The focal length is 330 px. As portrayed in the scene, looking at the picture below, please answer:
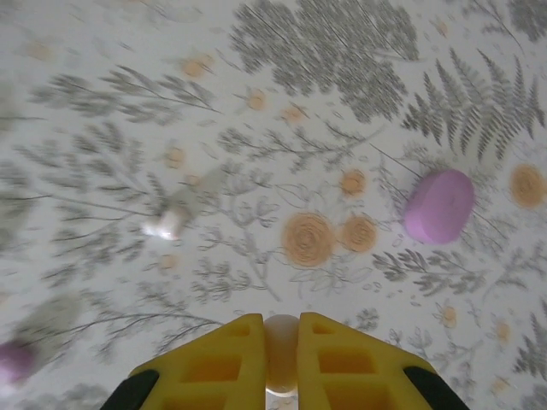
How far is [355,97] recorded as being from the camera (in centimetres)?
25.7

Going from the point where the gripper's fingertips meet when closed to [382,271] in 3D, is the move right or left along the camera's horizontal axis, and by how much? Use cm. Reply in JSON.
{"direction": "right", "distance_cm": 8.0}

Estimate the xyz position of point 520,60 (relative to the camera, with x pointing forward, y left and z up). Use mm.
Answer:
(307, -228, 134)

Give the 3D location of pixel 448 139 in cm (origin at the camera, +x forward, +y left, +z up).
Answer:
(27.9, -14.5, 5.5)

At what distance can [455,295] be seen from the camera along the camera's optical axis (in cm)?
27.2

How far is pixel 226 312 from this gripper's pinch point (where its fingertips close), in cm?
13.7

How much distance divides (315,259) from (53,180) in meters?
0.176

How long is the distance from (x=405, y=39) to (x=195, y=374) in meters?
0.294

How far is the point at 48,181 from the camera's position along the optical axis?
0.197 meters

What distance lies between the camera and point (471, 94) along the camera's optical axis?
289 mm

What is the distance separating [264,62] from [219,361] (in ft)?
0.706

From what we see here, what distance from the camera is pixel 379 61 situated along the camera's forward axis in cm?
26.5

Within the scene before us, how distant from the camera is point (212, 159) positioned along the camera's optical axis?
8.84 inches

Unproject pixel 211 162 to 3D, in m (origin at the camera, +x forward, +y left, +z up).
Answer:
(0.224, 0.043, 0.028)

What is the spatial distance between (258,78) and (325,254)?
0.444 ft

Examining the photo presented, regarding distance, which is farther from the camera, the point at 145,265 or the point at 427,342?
the point at 427,342

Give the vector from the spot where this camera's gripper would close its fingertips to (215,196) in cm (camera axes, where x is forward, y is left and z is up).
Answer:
(13.1, 4.1, 4.1)

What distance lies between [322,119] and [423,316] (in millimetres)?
174

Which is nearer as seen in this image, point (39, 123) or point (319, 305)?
point (39, 123)

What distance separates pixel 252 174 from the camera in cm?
23.2

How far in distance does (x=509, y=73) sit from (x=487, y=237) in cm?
15.2

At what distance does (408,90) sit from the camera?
0.271 m

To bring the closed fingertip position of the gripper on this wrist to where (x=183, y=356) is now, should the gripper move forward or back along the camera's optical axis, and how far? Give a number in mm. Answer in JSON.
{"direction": "back", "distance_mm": 25}

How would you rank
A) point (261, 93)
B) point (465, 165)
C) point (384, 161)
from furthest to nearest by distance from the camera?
point (465, 165) → point (384, 161) → point (261, 93)

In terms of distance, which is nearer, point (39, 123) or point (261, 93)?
point (39, 123)

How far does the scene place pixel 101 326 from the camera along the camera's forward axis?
0.658 ft

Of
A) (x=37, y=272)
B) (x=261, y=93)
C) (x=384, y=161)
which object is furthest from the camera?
(x=384, y=161)
